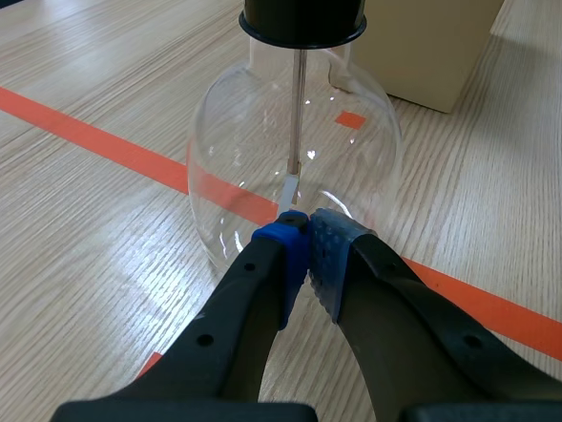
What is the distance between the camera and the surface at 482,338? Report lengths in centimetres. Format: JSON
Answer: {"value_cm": 7.6}
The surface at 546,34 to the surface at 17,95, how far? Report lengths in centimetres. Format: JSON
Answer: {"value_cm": 49.9}
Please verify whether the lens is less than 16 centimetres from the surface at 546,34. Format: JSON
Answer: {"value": false}
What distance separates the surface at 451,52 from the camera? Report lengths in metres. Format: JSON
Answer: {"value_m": 0.256}
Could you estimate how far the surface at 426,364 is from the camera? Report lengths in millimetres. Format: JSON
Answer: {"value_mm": 79}
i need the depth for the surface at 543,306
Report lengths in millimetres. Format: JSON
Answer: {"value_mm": 183}
